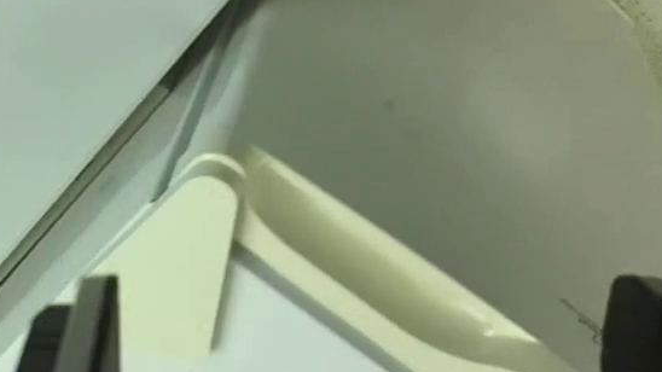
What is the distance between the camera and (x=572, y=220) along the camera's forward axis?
22.95 inches

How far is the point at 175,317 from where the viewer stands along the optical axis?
0.409 meters

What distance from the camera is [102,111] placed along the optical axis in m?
0.519

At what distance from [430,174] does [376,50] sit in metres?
0.111

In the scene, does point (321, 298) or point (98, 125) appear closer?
point (321, 298)

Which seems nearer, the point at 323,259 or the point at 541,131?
the point at 323,259

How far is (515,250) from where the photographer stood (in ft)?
1.632

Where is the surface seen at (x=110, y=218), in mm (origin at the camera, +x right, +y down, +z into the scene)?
(-112, 16, 441)

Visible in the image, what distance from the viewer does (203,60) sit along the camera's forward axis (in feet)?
1.709

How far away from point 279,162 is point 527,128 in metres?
0.304

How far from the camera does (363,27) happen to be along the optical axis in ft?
1.892

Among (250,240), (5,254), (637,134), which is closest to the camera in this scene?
(250,240)

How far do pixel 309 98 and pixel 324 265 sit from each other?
0.095 meters

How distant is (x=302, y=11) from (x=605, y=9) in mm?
665

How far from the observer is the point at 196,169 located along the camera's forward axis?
0.376 metres

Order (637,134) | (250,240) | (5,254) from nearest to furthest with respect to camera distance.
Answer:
(250,240)
(5,254)
(637,134)

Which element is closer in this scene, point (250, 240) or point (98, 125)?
point (250, 240)

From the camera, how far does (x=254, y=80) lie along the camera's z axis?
43.7cm

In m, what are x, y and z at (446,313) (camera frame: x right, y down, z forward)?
(0.053, 0.060, 0.430)

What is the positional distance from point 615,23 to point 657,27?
136 millimetres

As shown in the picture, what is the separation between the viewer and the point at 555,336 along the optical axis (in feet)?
1.502

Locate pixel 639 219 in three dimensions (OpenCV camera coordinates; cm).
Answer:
(21.8, 2.5, 67.7)

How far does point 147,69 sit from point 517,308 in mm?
238
